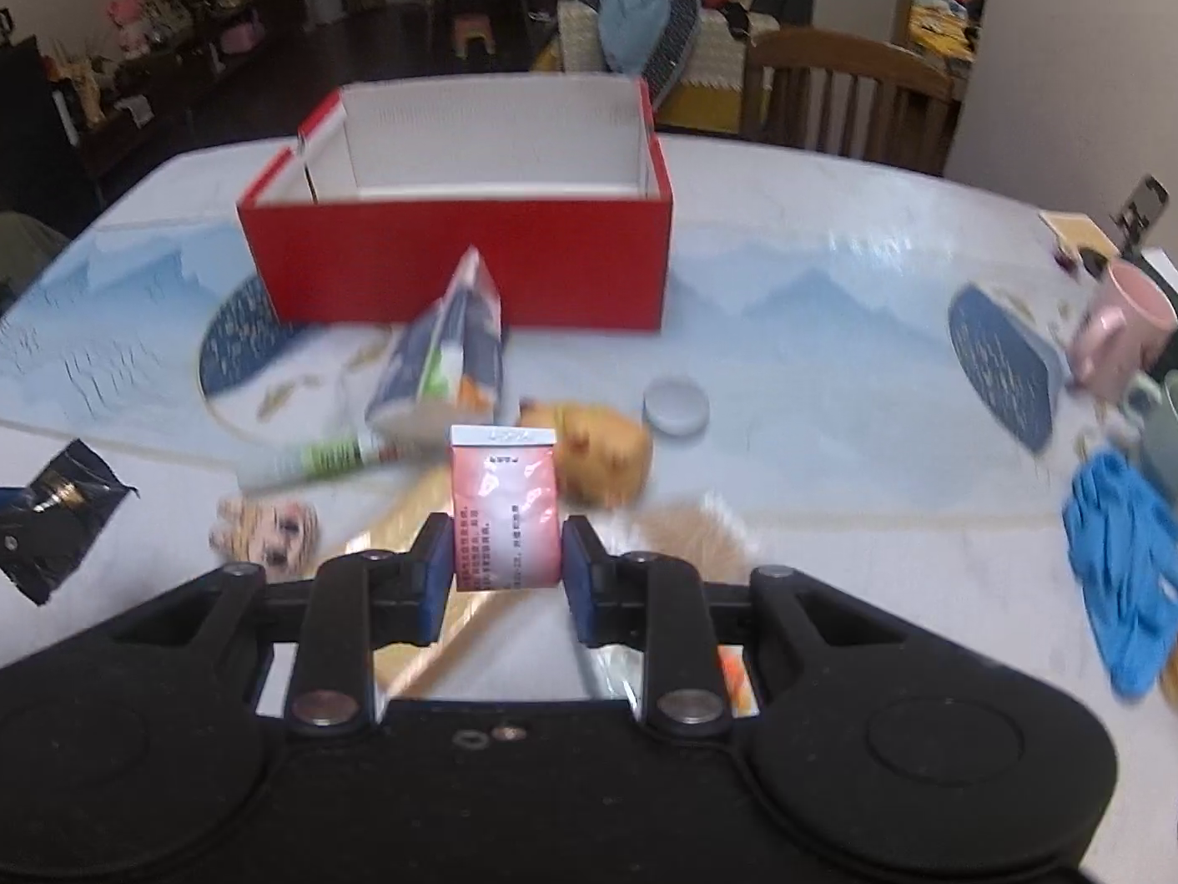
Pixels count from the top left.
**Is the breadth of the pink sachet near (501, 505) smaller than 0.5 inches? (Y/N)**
N.

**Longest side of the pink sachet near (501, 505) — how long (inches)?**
~1.6 inches.

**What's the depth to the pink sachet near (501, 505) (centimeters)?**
~15.0 centimeters.

